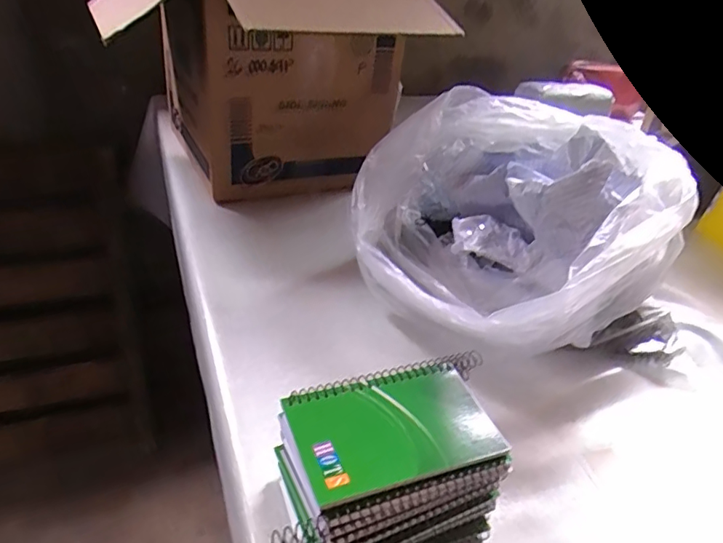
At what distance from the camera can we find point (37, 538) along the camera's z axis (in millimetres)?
1070

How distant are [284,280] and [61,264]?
0.74 meters

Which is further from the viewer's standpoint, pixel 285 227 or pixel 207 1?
pixel 285 227

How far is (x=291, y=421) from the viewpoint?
341 mm

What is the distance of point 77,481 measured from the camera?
4.023 ft

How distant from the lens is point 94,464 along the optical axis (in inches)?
48.61

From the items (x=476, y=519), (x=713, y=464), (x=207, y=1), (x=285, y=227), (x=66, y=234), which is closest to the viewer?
(x=476, y=519)

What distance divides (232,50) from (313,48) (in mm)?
102

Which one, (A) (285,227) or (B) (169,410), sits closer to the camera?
(A) (285,227)

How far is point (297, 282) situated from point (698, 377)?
0.44 m

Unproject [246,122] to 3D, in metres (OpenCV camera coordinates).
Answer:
(-0.155, -0.201, 0.710)

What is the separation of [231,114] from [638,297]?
0.54 meters

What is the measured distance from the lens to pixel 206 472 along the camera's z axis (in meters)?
1.21

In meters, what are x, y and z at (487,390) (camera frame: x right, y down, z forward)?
(0.121, 0.114, 0.502)

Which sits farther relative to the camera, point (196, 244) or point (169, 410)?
point (169, 410)

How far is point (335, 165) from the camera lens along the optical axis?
79.3cm

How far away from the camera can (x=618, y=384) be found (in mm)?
536

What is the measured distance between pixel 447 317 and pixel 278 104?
15.98 inches

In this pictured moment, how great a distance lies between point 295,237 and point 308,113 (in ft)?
0.60

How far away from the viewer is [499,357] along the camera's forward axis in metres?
0.50

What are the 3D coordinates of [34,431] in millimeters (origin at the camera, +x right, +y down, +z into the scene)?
(-743, 363, 1192)

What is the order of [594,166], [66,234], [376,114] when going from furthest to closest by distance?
[66,234], [376,114], [594,166]

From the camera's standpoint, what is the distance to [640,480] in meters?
0.44
